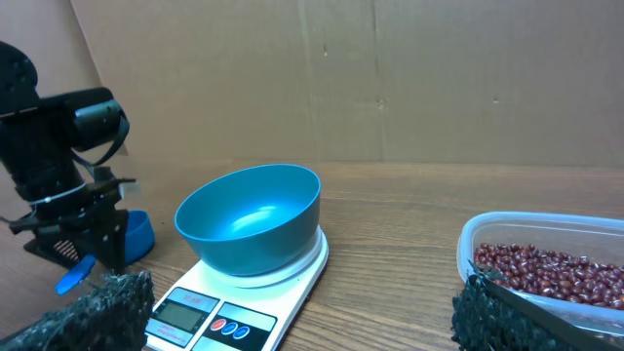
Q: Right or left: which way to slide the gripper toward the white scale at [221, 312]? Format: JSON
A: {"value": "left"}
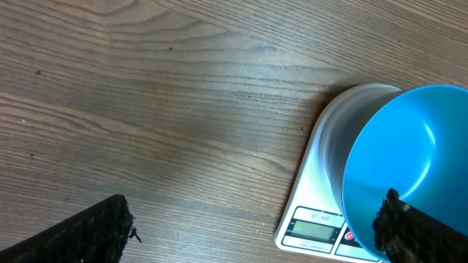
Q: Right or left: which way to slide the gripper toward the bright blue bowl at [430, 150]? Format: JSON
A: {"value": "right"}
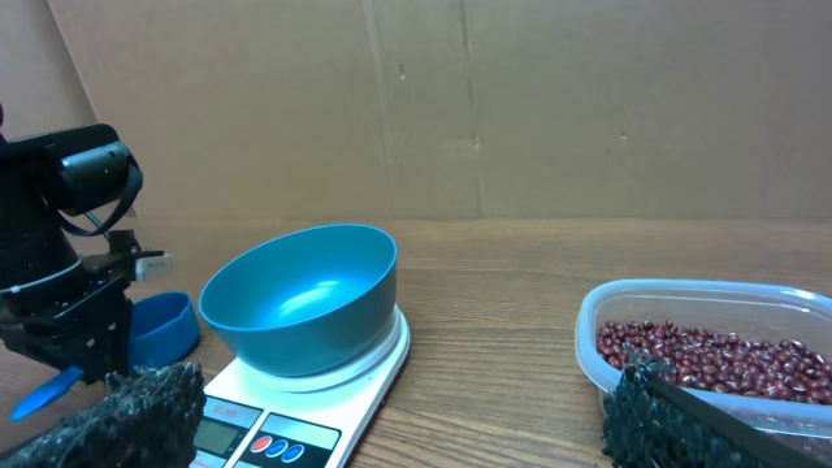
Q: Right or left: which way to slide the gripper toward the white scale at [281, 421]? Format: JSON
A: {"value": "left"}
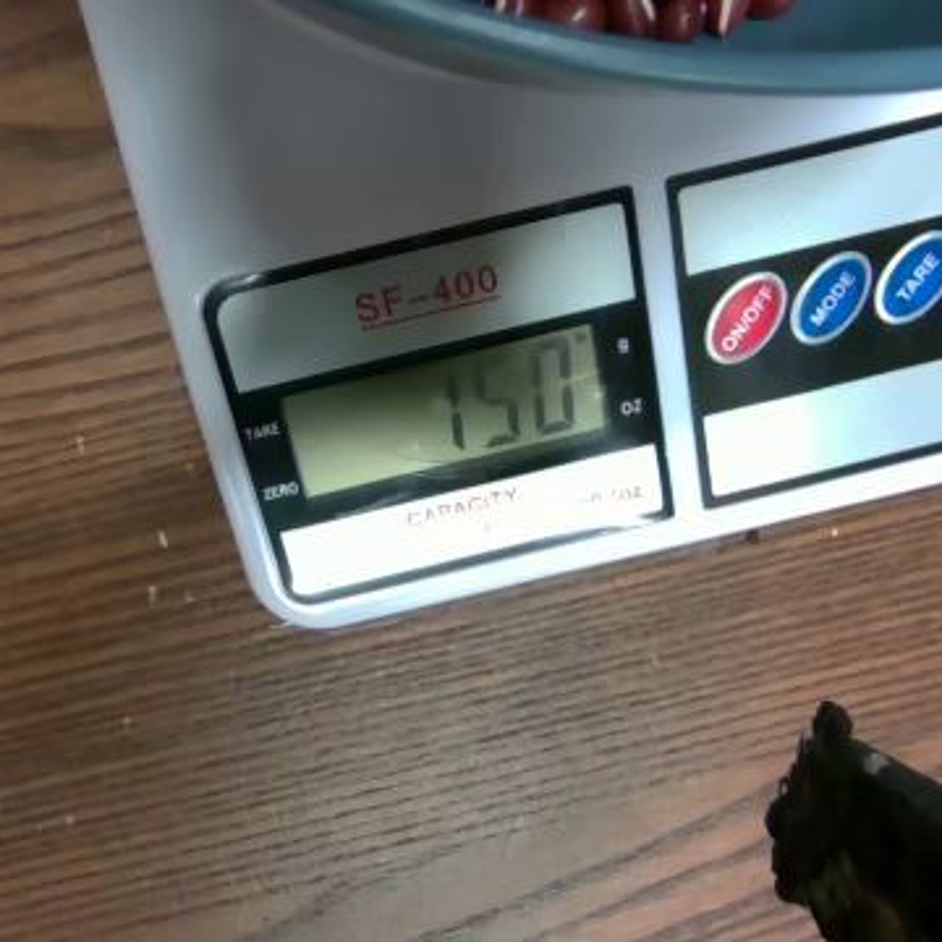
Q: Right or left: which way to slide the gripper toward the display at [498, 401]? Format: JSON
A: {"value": "right"}
